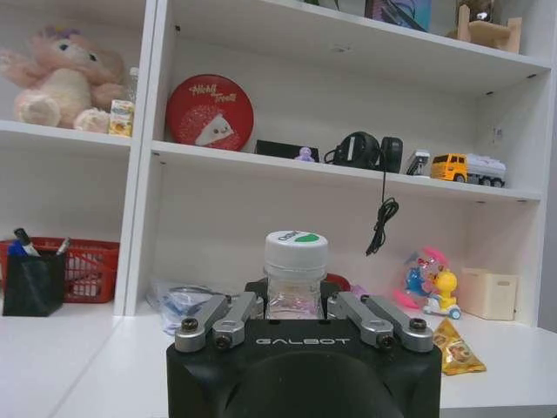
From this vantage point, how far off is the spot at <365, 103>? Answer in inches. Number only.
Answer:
39.0
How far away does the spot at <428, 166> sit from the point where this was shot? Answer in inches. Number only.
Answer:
40.3
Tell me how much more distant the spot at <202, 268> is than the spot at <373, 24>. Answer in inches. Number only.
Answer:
5.9
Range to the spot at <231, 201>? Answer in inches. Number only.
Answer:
35.8
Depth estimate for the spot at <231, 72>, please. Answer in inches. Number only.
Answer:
35.6
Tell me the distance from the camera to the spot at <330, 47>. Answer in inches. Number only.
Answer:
33.4
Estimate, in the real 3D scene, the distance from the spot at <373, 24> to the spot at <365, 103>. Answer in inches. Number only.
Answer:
10.5
